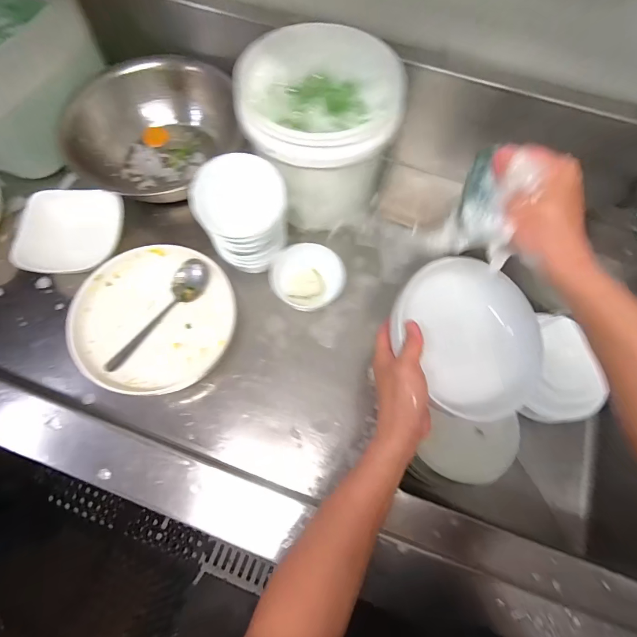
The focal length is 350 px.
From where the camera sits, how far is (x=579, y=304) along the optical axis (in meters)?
0.316

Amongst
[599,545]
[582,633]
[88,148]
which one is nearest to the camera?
[582,633]

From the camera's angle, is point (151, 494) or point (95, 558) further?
point (95, 558)

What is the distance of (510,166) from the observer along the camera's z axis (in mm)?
320

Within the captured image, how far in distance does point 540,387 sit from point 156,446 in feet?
2.429

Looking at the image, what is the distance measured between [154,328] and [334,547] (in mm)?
390

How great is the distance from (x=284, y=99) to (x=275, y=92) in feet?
0.061

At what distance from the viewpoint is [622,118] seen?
1.574 ft

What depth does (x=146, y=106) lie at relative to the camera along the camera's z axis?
0.583m

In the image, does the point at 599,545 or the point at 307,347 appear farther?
the point at 599,545

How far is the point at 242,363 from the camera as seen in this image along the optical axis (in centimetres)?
52.0

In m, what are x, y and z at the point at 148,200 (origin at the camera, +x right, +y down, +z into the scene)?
(-0.295, -0.205, 0.608)

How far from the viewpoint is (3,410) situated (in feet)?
1.526

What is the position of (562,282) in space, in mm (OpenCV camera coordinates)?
(226, -33, 323)

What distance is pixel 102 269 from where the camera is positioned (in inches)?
20.72

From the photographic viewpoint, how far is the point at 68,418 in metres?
0.473

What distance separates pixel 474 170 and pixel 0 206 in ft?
2.345

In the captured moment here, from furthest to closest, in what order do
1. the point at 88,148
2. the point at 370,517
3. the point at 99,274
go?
the point at 88,148 → the point at 99,274 → the point at 370,517

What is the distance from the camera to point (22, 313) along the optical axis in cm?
55.3

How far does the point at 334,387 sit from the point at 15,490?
130.7cm

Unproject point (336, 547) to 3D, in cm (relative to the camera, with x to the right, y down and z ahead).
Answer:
(1.6, 21.4, 32.7)

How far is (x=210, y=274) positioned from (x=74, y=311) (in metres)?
0.194
